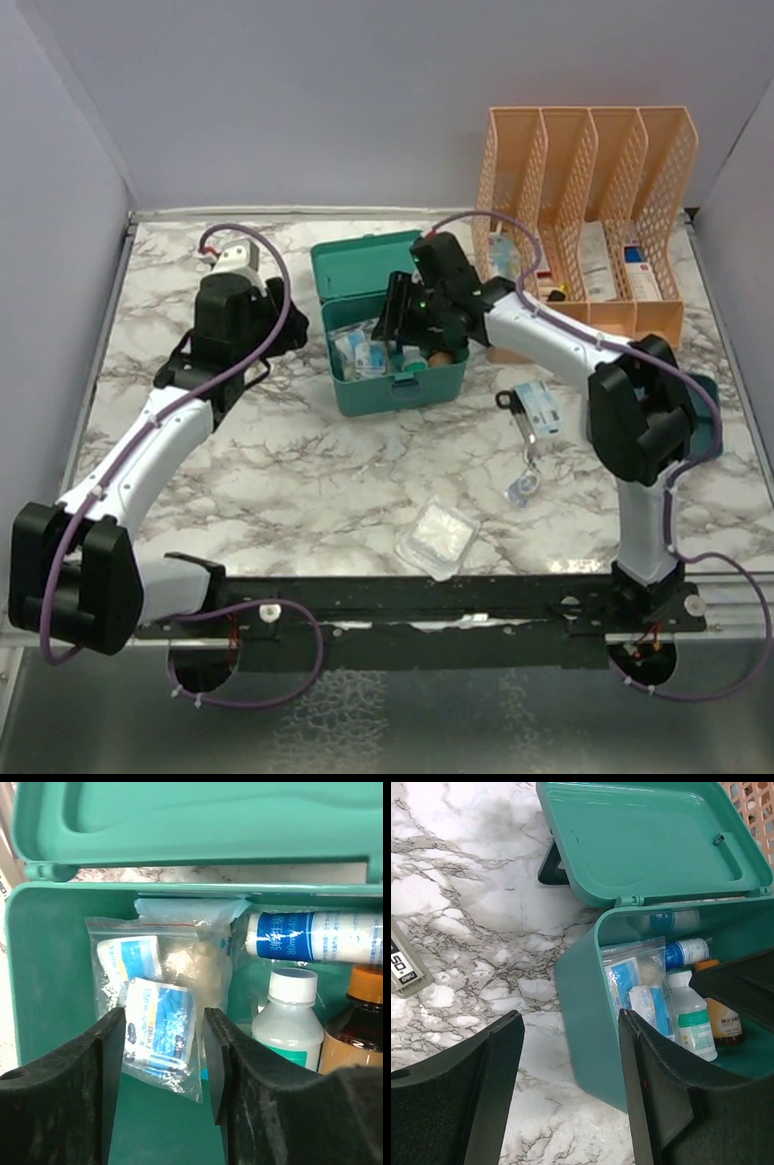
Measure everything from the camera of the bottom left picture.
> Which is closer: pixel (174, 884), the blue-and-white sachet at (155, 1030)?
pixel (174, 884)
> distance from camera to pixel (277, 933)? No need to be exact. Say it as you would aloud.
one hundred ninety-six millimetres
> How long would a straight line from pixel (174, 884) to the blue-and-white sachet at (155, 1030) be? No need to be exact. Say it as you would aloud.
one hundred thirteen millimetres
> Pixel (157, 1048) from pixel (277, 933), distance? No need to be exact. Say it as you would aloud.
one hundred seven millimetres
